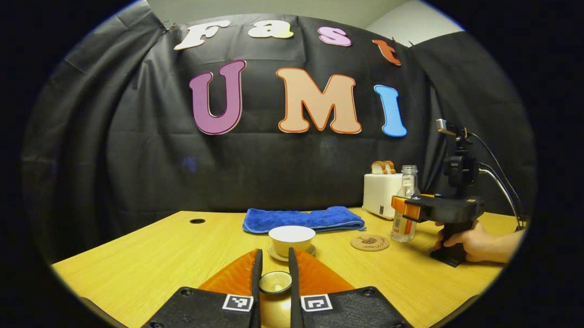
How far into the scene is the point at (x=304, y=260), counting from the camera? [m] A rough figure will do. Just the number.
0.12

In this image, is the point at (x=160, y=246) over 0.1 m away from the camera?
Yes.

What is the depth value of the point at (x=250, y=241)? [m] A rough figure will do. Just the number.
0.35

